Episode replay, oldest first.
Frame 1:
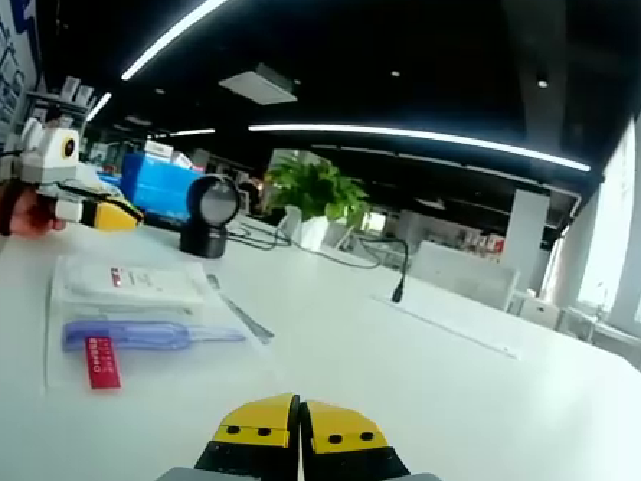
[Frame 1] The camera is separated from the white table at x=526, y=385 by 10 inches.
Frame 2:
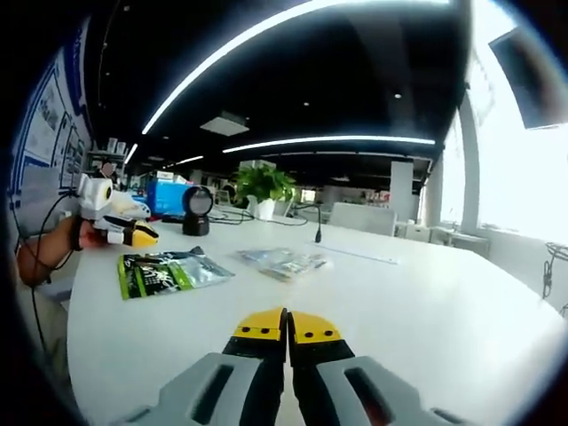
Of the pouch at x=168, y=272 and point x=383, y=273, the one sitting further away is point x=383, y=273.
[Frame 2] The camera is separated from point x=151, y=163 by 194 inches.
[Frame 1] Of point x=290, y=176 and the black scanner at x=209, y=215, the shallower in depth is the black scanner at x=209, y=215.
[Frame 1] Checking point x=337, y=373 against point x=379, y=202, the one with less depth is point x=337, y=373.
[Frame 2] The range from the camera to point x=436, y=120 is 92 inches.
